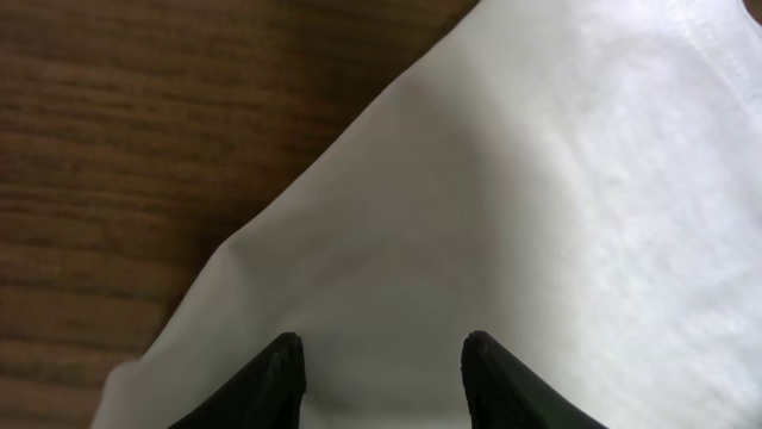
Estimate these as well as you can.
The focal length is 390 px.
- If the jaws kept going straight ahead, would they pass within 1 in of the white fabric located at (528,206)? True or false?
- false
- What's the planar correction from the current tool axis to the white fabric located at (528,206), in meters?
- 0.043 m to the right, 0.025 m up
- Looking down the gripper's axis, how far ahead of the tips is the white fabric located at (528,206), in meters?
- 0.032 m
